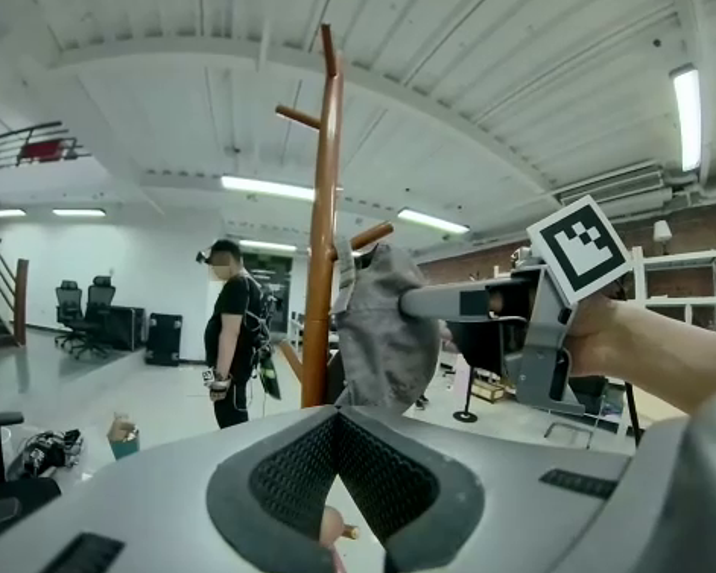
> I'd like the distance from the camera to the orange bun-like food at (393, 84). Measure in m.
I can't answer that: there isn't an orange bun-like food in the photo.
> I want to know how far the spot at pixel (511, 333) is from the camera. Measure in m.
0.194 m or so.
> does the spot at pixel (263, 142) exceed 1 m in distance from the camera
Yes
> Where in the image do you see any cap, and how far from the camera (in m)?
(386, 327), 0.212 m
